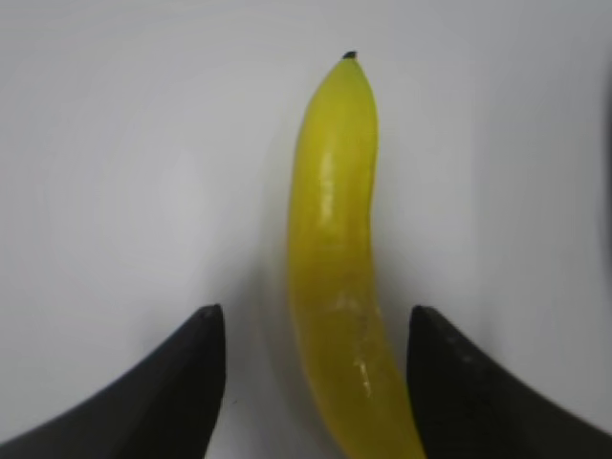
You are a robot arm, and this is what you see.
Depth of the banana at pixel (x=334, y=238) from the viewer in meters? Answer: 0.143 meters
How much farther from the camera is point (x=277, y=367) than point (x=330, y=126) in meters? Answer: 0.038 meters
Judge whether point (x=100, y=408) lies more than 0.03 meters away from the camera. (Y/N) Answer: Y
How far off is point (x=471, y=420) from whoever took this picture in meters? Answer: 0.080 meters
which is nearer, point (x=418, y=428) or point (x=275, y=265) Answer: point (x=418, y=428)
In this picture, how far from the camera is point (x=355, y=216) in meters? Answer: 0.146 meters
